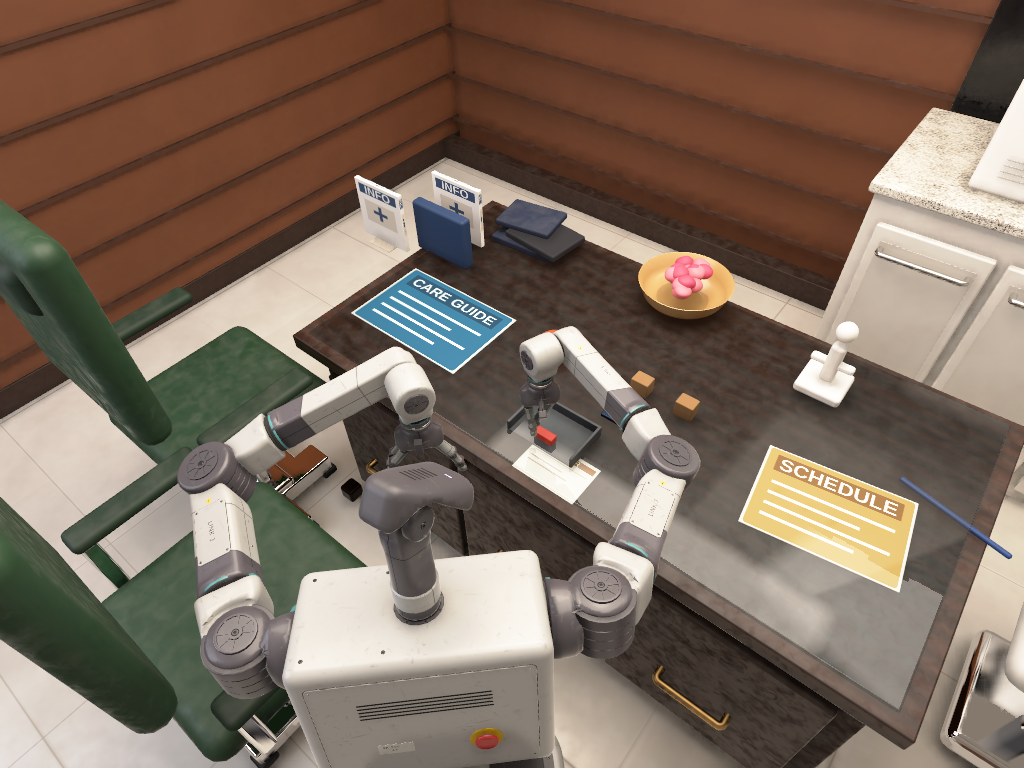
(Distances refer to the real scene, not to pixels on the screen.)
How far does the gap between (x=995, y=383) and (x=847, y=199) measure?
3.591ft

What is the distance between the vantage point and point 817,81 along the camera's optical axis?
271.8cm

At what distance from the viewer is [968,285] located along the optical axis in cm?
200.8

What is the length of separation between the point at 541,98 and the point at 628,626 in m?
3.31

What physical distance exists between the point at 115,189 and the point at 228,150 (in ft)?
1.74

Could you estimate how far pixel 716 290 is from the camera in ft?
6.64

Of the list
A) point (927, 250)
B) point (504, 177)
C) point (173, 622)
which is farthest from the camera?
point (504, 177)

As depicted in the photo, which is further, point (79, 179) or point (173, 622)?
point (79, 179)

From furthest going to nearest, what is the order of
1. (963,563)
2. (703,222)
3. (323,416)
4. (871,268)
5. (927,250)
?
(703,222)
(871,268)
(927,250)
(963,563)
(323,416)

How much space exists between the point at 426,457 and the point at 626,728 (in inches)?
38.35

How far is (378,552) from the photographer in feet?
7.64

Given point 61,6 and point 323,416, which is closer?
point 323,416

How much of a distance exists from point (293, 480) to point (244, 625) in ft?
5.10

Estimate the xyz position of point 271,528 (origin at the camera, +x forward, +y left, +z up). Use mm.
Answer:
(1750, 631, -379)

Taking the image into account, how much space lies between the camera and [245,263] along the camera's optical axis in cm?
339.5

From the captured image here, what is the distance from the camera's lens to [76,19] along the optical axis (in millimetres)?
2377

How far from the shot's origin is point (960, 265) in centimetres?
204.6

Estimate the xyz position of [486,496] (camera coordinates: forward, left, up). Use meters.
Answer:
(1.778, 0.068, -0.300)

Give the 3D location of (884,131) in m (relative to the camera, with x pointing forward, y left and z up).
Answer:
(2.668, -1.490, 1.010)

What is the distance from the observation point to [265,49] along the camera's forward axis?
9.769 ft

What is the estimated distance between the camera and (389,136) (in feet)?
12.41

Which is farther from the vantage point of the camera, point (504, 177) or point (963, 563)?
point (504, 177)

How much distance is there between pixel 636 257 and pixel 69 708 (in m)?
2.95
